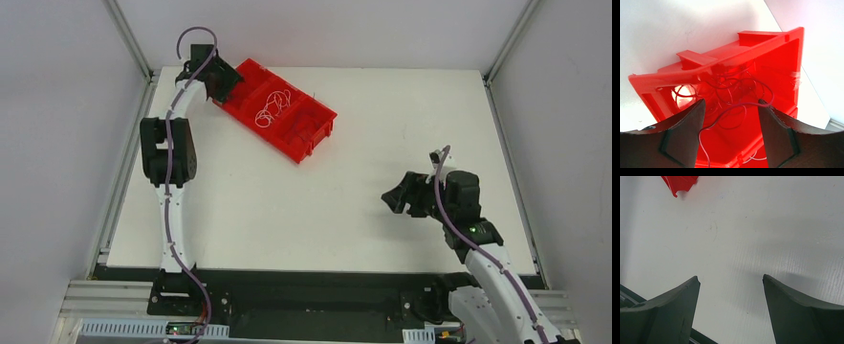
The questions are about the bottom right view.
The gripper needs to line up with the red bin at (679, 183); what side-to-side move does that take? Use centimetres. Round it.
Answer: left by 12 cm
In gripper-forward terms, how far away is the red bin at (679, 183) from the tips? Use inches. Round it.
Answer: 10 in
